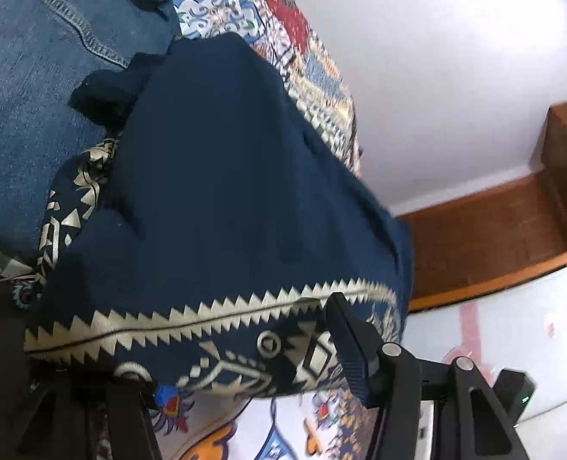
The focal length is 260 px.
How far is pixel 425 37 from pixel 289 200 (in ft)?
4.54

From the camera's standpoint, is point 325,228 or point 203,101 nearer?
point 203,101

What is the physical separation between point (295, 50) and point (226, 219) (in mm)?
402

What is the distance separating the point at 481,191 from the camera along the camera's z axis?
1.75m

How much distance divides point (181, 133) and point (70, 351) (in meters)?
0.10

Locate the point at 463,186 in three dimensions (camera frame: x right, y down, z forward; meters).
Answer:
(1.559, -0.378, 1.862)

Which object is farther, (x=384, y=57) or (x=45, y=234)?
(x=384, y=57)

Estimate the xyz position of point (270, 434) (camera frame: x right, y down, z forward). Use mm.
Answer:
(-5, 114, 115)

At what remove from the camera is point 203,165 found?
0.354 ft

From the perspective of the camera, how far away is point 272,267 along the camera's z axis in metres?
0.11

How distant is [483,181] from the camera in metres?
1.76

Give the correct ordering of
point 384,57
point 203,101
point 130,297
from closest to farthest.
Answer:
point 130,297
point 203,101
point 384,57

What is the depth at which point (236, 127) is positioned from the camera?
124 millimetres

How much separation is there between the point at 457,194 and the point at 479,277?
28.74 inches

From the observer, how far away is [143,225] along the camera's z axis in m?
0.08

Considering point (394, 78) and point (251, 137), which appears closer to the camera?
point (251, 137)

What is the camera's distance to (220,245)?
101mm

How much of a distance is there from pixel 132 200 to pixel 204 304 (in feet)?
0.15

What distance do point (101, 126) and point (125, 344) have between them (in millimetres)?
119

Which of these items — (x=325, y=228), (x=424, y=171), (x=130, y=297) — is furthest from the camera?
(x=424, y=171)

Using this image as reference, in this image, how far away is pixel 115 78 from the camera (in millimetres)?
104

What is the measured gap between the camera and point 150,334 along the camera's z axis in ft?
0.23

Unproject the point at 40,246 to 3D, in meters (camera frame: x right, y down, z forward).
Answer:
(-0.094, 0.006, 0.070)
